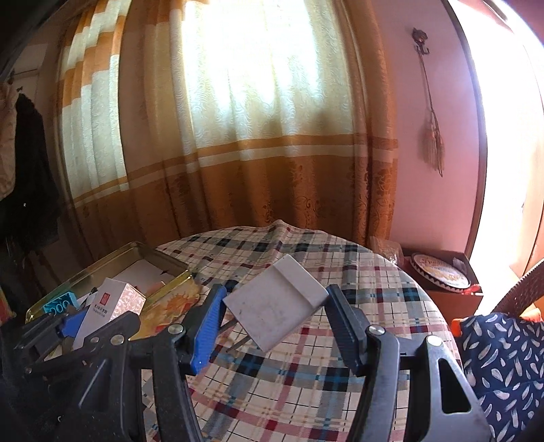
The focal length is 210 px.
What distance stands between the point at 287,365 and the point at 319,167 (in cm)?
55.9

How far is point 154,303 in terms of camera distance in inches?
7.82

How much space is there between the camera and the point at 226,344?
0.19 meters

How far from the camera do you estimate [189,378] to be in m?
0.15

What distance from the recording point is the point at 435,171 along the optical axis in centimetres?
56.4

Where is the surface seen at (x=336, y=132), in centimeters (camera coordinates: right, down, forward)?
(17.8, -29.4, 53.7)

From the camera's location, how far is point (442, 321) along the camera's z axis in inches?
6.03

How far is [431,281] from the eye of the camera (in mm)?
478

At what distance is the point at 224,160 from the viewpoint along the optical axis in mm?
645

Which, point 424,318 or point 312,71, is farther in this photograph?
point 312,71

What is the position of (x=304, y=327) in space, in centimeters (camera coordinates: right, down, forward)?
(3.1, 9.9, 20.4)

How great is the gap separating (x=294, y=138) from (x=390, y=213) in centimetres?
37.1

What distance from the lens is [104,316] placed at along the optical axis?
0.11 meters

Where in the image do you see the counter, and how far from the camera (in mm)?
(340,390), 129 mm

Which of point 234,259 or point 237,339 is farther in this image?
point 234,259

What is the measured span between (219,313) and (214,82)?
709 mm

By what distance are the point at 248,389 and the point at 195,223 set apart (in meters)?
0.71

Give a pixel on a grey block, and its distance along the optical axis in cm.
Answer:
(275, 302), 10.4 cm

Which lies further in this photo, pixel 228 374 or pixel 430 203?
pixel 430 203
